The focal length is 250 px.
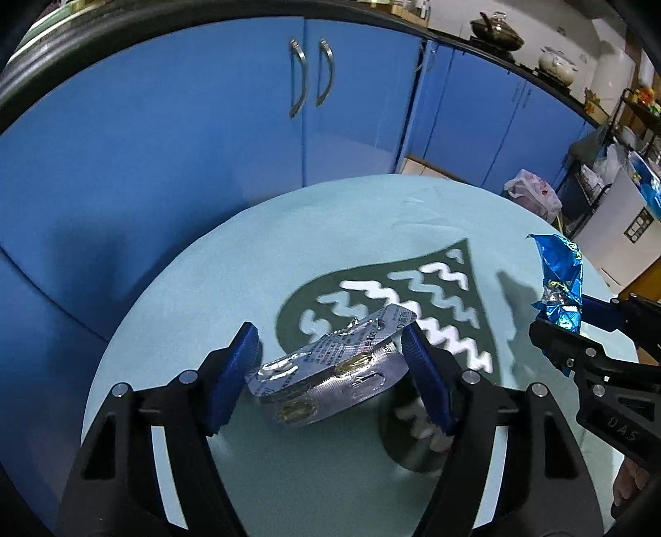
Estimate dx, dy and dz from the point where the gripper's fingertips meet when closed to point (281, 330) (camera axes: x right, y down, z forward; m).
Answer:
(-0.028, 0.003, 0.011)

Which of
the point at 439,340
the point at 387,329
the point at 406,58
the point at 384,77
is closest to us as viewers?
the point at 387,329

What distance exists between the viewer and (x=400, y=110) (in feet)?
2.493

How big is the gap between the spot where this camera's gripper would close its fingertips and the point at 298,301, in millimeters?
32

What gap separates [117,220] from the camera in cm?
15.3

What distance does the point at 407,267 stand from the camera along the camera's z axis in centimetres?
17.3

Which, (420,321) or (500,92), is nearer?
(420,321)

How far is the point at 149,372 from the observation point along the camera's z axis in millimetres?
117

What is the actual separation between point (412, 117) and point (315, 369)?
1.079 metres

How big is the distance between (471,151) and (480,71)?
0.465 meters

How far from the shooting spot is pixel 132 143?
0.135 m

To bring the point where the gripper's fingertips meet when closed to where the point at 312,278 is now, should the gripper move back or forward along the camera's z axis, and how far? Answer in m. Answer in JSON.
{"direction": "forward", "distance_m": 0.034}

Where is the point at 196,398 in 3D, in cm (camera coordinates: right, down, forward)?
(-4.2, 4.2, 6.4)

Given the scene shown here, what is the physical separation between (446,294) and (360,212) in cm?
9.5

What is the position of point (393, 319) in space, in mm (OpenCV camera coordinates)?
(29, 24, 112)

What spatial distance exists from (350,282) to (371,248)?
0.113ft

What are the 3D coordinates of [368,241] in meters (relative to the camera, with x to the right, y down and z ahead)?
(0.028, -0.017, 0.186)

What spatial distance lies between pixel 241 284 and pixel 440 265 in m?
0.140

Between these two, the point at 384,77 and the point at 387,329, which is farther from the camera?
the point at 384,77

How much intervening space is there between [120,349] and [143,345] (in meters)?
0.023

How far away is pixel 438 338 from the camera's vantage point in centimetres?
14.2

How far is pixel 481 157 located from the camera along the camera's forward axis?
3.666ft

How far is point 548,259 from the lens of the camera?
116 millimetres

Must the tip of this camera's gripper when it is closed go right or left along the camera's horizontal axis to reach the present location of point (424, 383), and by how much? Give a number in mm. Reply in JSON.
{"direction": "right", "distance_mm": 36}

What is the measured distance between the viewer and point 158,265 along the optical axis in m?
0.216

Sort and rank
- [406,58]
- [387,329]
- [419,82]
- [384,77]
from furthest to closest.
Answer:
1. [419,82]
2. [406,58]
3. [384,77]
4. [387,329]

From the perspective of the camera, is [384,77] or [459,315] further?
[384,77]
